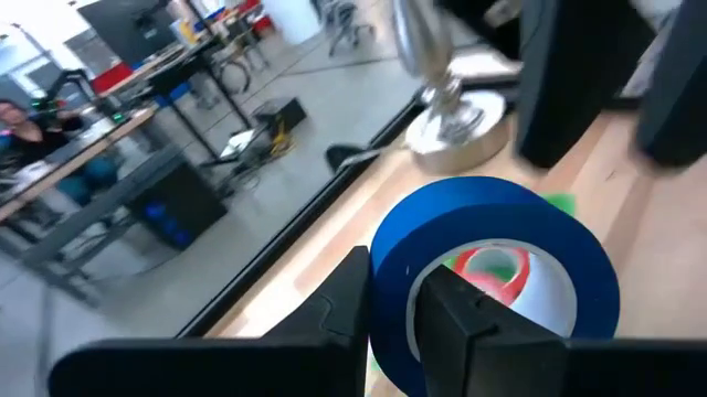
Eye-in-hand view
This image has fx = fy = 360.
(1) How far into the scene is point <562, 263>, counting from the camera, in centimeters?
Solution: The depth at point <562, 263> is 9.0 cm.
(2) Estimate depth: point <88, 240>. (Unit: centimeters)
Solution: The range from the camera to point <88, 240> is 288.5 cm.
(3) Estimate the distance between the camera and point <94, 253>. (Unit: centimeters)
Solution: The z-distance from the camera to point <94, 253> is 279.4 cm.
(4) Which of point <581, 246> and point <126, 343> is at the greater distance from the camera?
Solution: Between point <581, 246> and point <126, 343>, the more distant from the lens is point <581, 246>.
